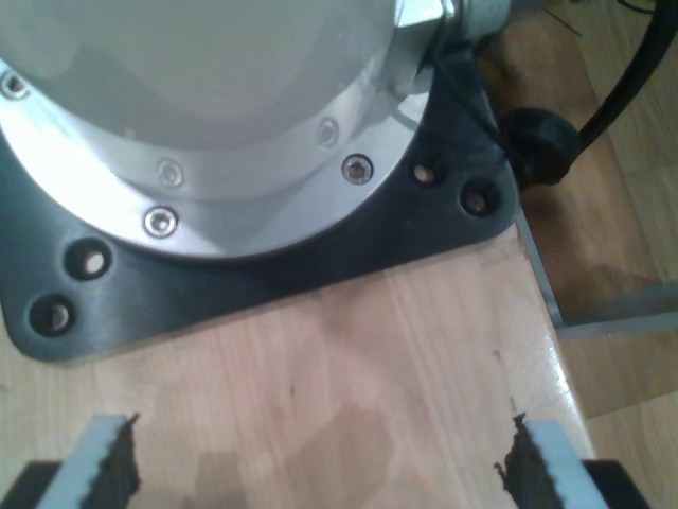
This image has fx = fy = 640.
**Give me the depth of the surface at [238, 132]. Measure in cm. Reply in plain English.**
The surface at [238, 132] lies at roughly 13.7 cm from the camera.

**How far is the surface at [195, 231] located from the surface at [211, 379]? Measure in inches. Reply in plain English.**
The straight-line distance between the surface at [195, 231] and the surface at [211, 379] is 1.7 in.

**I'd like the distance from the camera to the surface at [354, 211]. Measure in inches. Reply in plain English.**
The range from the camera to the surface at [354, 211] is 7.0 in.

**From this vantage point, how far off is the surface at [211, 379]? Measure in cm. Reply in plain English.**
The distance from the camera to the surface at [211, 379] is 18.2 cm.

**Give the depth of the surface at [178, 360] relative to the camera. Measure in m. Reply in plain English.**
Seen from the camera, the surface at [178, 360] lies at a depth of 0.182 m.

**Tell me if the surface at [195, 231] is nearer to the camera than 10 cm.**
no

